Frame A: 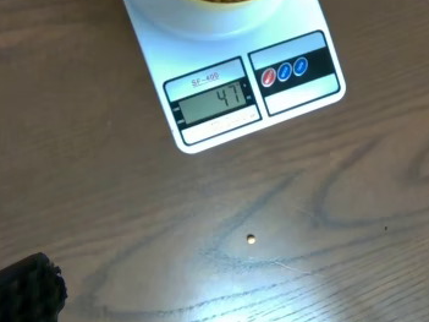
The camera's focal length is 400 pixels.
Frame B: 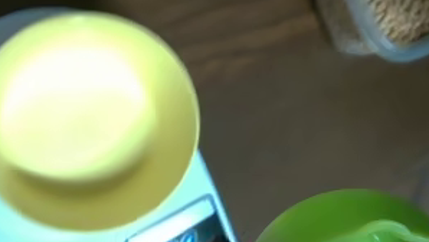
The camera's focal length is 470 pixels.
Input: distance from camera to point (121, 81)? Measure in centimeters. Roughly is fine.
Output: 30
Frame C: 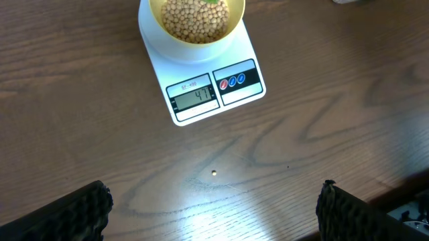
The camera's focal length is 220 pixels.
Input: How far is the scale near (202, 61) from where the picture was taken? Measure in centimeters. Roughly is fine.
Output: 31
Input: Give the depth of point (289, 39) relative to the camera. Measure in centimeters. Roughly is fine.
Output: 37
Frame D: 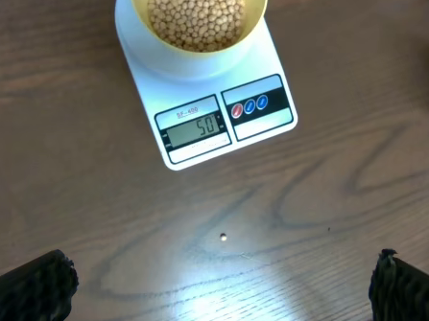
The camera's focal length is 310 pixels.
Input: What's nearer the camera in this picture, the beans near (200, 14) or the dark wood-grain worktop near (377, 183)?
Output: beans
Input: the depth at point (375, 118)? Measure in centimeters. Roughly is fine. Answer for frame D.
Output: 36
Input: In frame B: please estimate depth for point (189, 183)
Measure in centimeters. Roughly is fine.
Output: 34
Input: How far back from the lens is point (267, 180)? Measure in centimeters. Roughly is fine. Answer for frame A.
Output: 35
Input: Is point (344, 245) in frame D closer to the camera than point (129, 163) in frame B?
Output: No
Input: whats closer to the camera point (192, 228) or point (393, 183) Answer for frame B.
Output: point (192, 228)
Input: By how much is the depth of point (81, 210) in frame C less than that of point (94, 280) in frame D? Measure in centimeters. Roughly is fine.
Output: 25
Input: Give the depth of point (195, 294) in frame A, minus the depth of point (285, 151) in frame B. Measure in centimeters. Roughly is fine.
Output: -6
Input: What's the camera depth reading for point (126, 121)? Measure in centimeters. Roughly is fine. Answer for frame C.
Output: 33
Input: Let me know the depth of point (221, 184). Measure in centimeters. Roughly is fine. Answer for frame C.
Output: 34
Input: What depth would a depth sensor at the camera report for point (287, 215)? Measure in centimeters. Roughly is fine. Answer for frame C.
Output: 36
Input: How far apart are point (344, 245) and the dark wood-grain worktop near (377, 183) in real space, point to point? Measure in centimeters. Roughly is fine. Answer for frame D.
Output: 8
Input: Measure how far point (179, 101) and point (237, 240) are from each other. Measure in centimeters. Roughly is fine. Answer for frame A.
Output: 13
